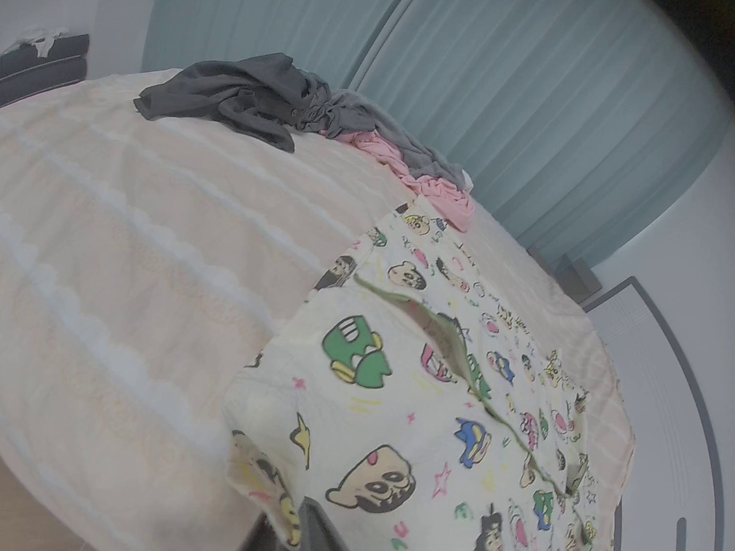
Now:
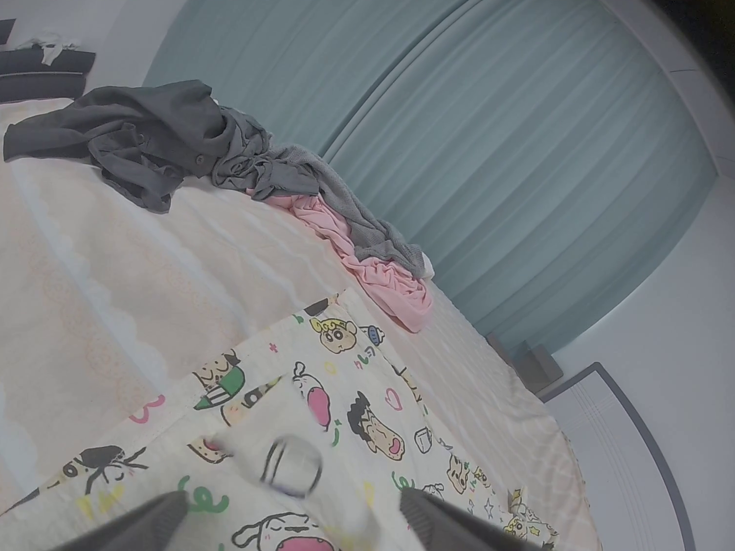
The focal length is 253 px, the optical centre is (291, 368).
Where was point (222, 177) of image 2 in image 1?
[303, 123]
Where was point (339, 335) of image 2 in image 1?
[418, 225]
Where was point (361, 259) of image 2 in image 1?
[416, 177]
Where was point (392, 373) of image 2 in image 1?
[455, 247]
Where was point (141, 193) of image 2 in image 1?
[276, 140]
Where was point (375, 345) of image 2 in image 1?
[442, 230]
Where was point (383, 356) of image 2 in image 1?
[447, 237]
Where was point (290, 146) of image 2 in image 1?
[345, 93]
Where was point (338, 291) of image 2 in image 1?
[411, 199]
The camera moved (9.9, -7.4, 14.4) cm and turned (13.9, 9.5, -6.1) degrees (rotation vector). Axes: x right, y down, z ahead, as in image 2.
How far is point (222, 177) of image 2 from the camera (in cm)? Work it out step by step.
Same point in image 1: (303, 123)
Lens distortion: too large to triangulate
Estimated depth ≈ 31.3 cm
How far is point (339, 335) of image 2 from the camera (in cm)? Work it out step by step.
Same point in image 1: (418, 225)
Lens distortion: too large to triangulate
Estimated depth ≈ 24.0 cm
